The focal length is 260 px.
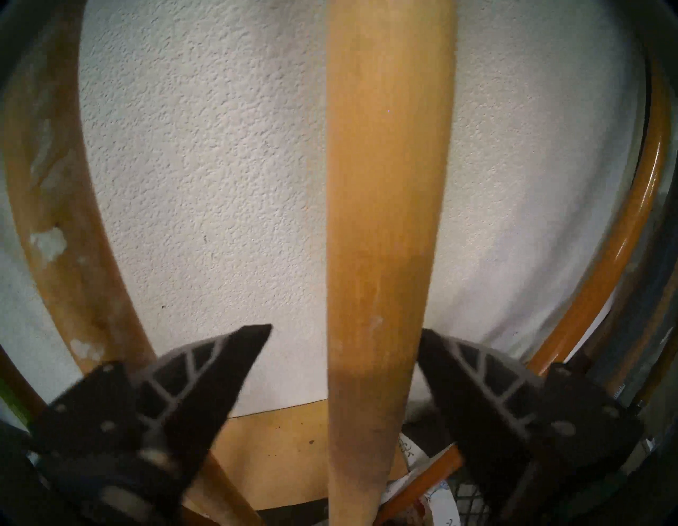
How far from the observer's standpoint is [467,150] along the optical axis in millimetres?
204

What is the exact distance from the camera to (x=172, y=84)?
131mm

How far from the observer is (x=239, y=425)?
1.211ft

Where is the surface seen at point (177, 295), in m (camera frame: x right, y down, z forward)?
(-0.143, 0.031, 0.220)

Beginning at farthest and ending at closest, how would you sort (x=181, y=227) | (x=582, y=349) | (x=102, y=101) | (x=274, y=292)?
(x=582, y=349), (x=274, y=292), (x=181, y=227), (x=102, y=101)

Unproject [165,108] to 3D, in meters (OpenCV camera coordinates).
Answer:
(-0.105, -0.094, 0.137)

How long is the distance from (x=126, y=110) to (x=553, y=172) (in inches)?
14.71

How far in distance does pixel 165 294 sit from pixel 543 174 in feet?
1.266

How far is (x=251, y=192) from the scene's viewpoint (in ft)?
0.602

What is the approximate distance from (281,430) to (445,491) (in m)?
0.257

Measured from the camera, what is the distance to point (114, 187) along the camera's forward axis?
0.155 meters

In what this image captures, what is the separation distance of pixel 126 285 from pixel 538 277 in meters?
0.498

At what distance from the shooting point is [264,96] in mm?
150

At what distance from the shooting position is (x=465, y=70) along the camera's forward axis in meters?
0.164

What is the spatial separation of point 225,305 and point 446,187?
0.759ft

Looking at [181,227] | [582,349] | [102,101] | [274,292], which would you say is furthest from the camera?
[582,349]

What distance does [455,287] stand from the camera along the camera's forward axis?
0.308 meters

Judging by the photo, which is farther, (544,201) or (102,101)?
(544,201)

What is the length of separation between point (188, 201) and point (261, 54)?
0.355 ft

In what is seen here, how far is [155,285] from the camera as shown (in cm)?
20.8

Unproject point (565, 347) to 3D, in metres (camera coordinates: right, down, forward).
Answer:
(0.184, 0.069, 0.178)

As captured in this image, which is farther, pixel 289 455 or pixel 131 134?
pixel 289 455

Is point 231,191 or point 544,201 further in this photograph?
point 544,201
